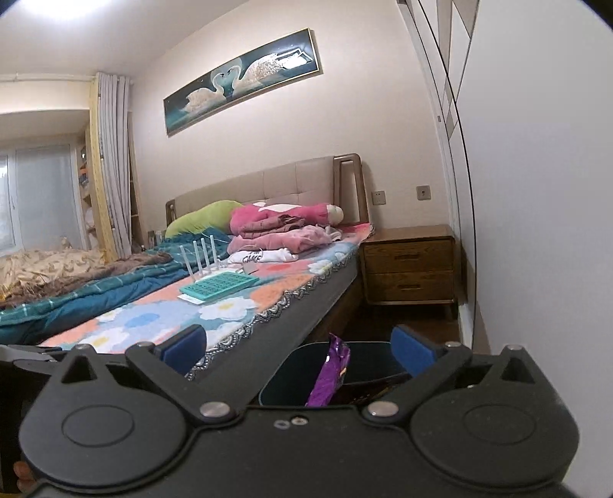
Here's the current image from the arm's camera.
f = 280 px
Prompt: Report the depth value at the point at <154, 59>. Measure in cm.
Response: 194.0

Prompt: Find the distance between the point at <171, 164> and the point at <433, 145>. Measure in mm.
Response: 1973

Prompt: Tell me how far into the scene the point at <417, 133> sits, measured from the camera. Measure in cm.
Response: 144.8

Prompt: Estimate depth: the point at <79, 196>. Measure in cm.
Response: 202.4

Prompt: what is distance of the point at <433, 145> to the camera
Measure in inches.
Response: 56.4

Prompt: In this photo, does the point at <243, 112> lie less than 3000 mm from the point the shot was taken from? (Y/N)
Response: Y

